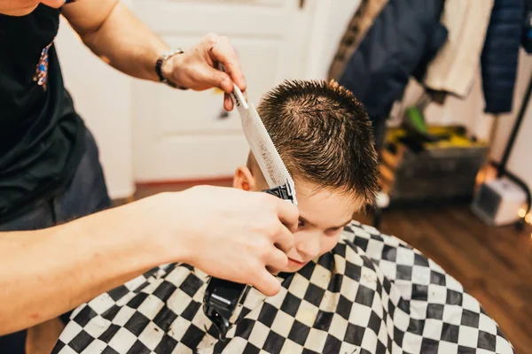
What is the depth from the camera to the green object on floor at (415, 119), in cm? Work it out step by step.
Edges: (414, 105), (414, 130)
Real span across the line of sight ~ 15.6 cm
Span in the image = 130 - 105 = 25 px
Focal length ~ 440 px
Depth = focal length * real span / span in the image = 440 * 15.6 / 25 = 274.6 cm
